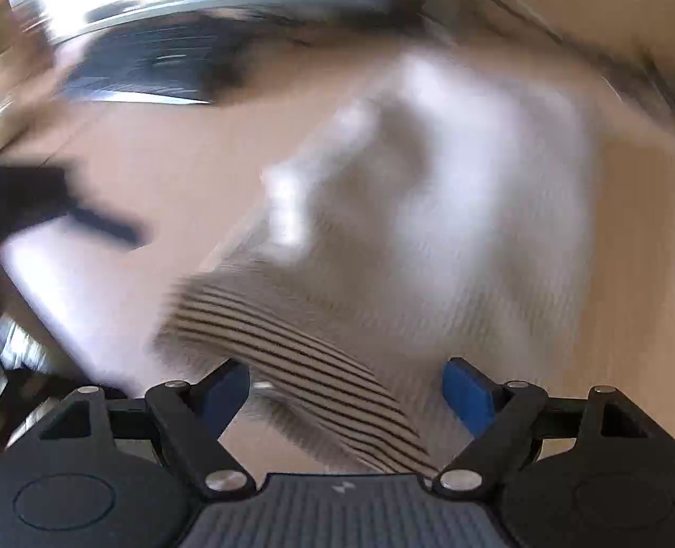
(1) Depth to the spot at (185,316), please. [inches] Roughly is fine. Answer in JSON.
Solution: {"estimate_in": 6}
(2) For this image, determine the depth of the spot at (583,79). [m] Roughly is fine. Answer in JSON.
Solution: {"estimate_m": 0.36}
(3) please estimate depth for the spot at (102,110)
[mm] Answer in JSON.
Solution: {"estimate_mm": 491}
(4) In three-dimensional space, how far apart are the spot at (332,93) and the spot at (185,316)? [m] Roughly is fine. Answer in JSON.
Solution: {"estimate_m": 0.32}
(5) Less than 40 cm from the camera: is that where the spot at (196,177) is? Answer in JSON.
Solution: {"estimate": true}
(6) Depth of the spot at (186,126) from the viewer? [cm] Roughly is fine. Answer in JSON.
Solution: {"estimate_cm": 40}
